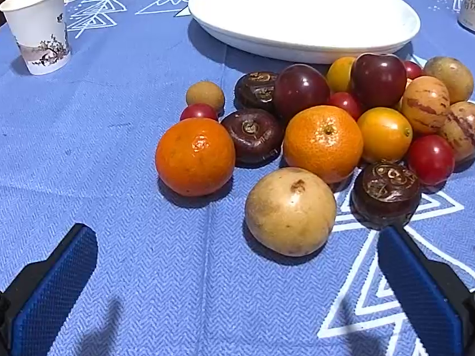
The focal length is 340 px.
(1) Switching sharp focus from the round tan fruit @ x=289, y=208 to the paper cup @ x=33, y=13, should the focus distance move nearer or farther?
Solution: farther
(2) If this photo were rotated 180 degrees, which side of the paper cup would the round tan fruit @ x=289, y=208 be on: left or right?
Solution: left
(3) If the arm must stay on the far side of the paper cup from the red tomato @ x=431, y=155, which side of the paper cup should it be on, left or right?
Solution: left
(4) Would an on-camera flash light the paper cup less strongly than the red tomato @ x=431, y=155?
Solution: yes
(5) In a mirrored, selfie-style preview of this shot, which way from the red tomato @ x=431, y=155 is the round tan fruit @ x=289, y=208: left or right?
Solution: right
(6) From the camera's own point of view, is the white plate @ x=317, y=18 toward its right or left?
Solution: right
